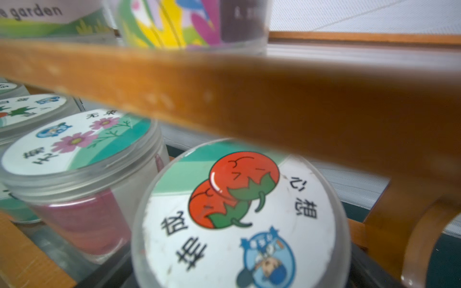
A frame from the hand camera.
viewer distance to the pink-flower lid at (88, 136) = 105 mm
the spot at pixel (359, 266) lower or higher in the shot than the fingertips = lower
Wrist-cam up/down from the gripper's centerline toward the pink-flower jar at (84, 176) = up
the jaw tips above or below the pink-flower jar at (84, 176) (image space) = below
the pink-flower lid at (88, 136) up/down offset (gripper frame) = 43 mm up
